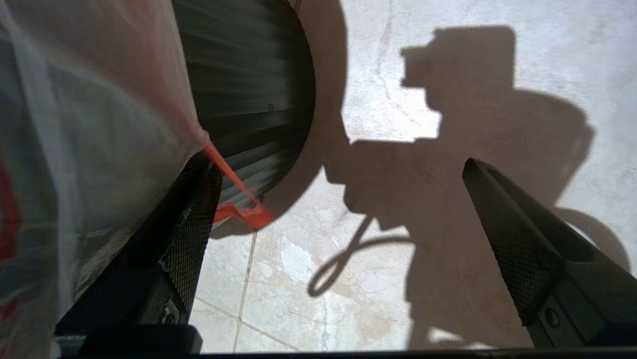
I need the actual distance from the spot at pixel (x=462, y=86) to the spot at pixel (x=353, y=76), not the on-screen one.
roughly 0.072 m
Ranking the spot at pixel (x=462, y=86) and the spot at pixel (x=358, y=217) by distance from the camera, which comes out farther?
the spot at pixel (x=358, y=217)
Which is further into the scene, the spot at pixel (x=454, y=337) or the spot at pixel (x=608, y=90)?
the spot at pixel (x=454, y=337)
